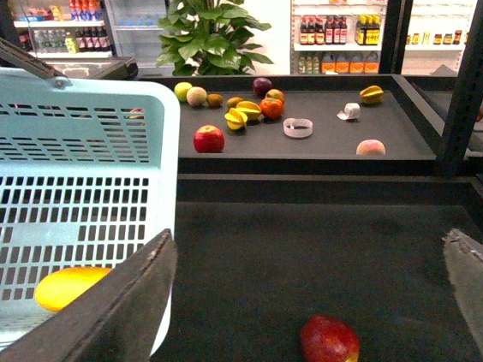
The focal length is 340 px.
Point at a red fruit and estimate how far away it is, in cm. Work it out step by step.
Pixel: (330, 341)
Edges: (300, 338), (357, 338)
Size in pixels = 357 - 300 = 57 px
Actual size ~ 8.3 cm
Depth = focal length * actual size / size in pixels = 340 * 8.3 / 57 = 49.5 cm
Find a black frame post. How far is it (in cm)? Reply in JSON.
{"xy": [480, 63], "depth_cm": 69.4}
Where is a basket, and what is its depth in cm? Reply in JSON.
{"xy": [86, 166], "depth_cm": 51.9}
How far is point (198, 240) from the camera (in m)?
0.725
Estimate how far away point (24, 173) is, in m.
0.506
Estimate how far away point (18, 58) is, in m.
0.327
